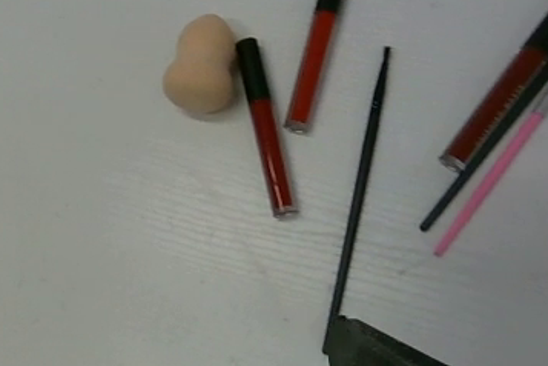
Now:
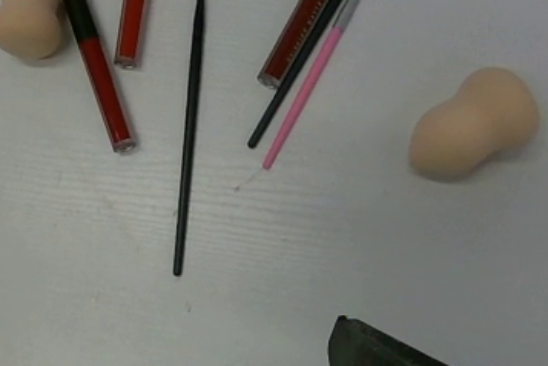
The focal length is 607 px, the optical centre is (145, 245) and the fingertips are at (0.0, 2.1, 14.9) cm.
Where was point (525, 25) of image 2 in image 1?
out of view
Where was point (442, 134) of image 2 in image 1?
out of view
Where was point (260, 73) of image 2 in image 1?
[442, 153]
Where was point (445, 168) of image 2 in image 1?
out of view
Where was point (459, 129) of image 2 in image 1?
out of view
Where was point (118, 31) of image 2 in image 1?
[291, 94]
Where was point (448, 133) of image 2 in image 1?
out of view
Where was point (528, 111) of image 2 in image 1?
out of view
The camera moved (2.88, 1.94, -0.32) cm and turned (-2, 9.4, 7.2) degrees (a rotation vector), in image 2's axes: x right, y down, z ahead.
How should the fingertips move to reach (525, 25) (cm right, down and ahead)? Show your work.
Same point in image 1: out of view, so can't triangulate
Depth ~ 29.1 cm
Right of the camera ~ 18.5 cm
Down from the camera ~ -10.7 cm
Offset = (right, down, depth) - fingertips = (18.5, -10.7, 29.1) - (0.0, 2.1, 14.9) = (18.5, -12.8, 14.2) cm
Would closing now pinch that exact spot? no
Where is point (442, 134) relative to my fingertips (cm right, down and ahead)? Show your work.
Same point in image 1: out of view, so can't triangulate
Depth ~ 27.2 cm
Right of the camera ~ 13.5 cm
Down from the camera ~ -5.0 cm
Offset = (right, down, depth) - fingertips = (13.5, -5.0, 27.2) - (0.0, 2.1, 14.9) = (13.5, -7.1, 12.3) cm
Would closing now pinch that exact spot? no
